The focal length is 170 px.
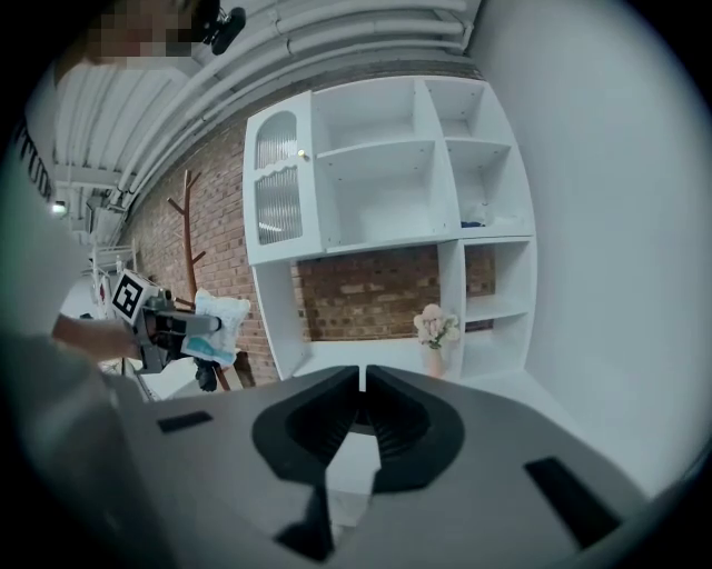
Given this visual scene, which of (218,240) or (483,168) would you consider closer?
(483,168)

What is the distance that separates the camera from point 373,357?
74.1cm

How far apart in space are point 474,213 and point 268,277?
843 millimetres

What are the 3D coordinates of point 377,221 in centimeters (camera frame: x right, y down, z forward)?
(7.1, -27.0, 69.6)

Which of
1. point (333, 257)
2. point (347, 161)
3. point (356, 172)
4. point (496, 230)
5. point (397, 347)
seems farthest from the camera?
point (333, 257)

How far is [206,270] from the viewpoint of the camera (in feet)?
3.254

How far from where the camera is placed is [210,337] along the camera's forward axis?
21.4cm

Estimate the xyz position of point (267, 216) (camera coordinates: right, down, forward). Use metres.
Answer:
(-0.323, -0.235, 0.512)

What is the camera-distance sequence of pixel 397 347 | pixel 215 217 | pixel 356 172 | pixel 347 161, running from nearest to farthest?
pixel 347 161 → pixel 356 172 → pixel 397 347 → pixel 215 217

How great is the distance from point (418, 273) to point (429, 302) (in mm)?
156

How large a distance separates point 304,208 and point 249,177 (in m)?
0.286

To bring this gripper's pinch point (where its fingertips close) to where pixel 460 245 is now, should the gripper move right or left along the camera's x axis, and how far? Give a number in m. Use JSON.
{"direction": "right", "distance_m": 0.299}

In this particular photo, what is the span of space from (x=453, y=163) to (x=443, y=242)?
1.081ft

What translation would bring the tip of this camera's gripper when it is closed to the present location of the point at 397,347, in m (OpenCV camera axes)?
(0.181, 0.249, 0.655)

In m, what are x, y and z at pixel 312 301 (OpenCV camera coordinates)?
(-0.267, 0.096, 0.888)

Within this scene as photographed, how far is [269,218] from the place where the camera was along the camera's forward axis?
0.512 meters

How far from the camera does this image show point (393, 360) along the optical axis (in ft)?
2.300

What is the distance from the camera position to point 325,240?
51.8cm

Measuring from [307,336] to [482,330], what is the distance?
936mm

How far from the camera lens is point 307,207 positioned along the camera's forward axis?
18.77 inches

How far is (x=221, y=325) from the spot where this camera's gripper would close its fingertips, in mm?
255

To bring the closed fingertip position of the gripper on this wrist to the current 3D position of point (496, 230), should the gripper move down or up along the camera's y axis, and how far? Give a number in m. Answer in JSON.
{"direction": "up", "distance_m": 0.217}

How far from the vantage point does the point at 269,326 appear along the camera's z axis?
60.7 cm

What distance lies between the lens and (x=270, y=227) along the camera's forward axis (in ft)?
1.694

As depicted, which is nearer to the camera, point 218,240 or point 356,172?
point 356,172

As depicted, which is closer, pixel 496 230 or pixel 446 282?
pixel 496 230

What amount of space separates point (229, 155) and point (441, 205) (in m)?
1.393
